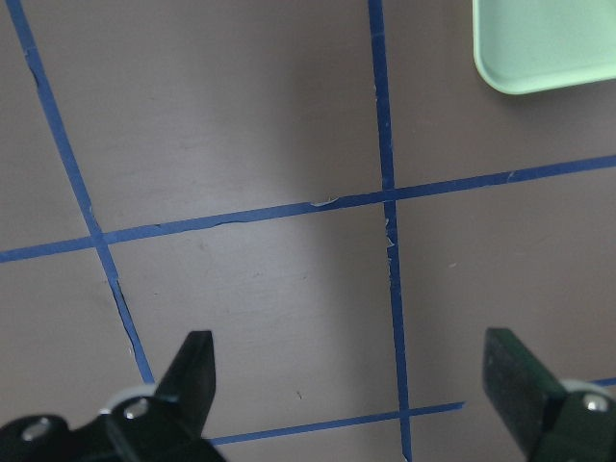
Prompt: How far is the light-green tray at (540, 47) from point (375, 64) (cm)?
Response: The distance is about 12.1 centimetres.

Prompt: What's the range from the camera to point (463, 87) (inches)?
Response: Its depth is about 13.2 inches.

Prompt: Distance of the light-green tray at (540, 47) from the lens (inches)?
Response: Roughly 12.9 inches from the viewpoint.

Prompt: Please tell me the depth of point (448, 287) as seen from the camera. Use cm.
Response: 40.4 centimetres.

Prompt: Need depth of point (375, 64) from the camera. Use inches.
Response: Approximately 12.9 inches.

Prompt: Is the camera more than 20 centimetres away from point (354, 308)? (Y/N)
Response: Y.

